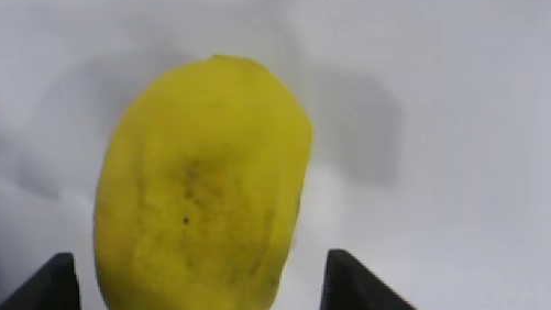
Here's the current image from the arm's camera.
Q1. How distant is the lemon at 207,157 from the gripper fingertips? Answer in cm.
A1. roughly 3.7 centimeters

